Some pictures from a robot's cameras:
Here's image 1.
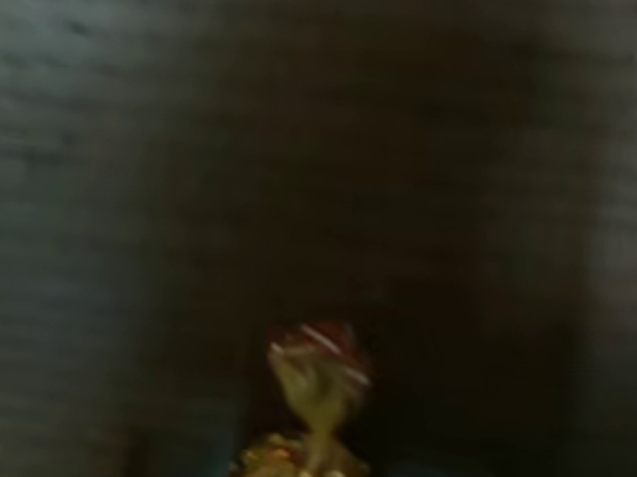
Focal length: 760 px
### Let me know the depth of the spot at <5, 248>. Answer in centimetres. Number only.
8.8

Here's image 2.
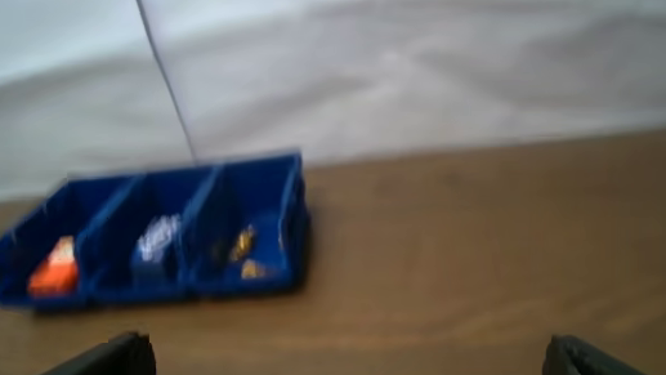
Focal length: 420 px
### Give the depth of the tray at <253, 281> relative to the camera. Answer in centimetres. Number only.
38.6

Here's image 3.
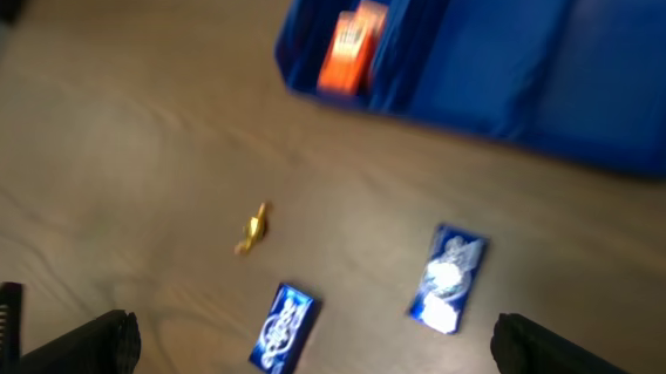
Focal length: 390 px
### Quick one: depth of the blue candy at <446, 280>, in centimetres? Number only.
28.6

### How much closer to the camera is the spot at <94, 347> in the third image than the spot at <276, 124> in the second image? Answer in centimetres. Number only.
51.9

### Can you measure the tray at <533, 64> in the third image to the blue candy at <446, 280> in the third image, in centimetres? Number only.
18.9

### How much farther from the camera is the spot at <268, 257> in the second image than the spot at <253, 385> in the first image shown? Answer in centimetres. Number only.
36.8

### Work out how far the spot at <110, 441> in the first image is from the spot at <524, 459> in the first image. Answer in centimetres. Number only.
5.2

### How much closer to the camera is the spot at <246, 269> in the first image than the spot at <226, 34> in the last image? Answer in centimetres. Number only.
38.9

